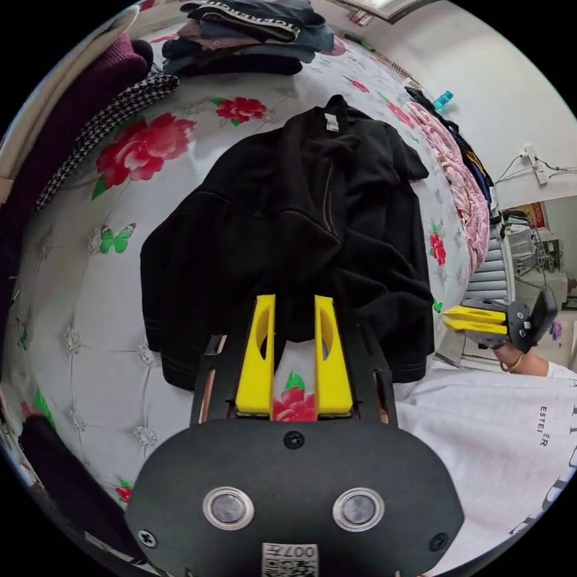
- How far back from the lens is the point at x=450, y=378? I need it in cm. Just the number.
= 22.4
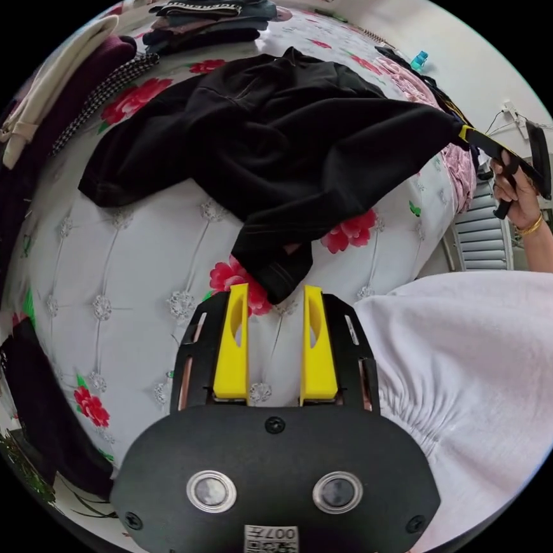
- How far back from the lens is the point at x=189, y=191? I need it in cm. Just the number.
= 18.2
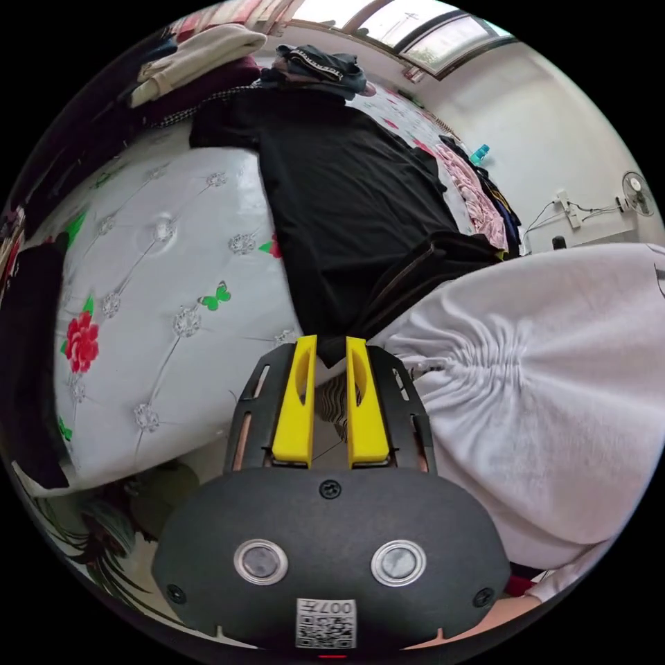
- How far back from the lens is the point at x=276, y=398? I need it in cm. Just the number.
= 7.9
